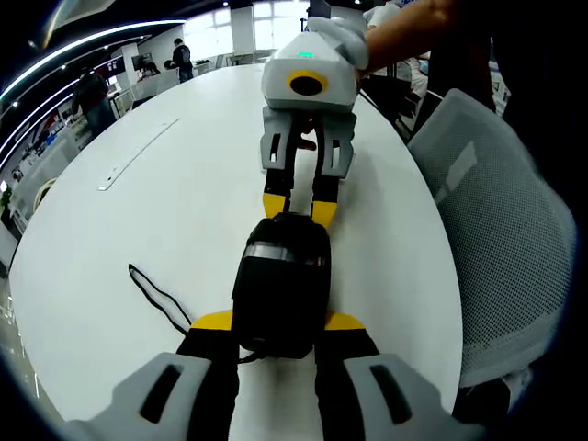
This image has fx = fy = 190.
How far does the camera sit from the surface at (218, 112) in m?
approx. 0.429 m
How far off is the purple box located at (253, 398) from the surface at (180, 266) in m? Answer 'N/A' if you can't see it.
N/A
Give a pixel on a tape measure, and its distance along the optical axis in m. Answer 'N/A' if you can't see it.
(280, 294), 0.078 m
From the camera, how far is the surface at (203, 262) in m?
approx. 0.176 m
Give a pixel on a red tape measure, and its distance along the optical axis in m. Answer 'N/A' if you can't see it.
N/A
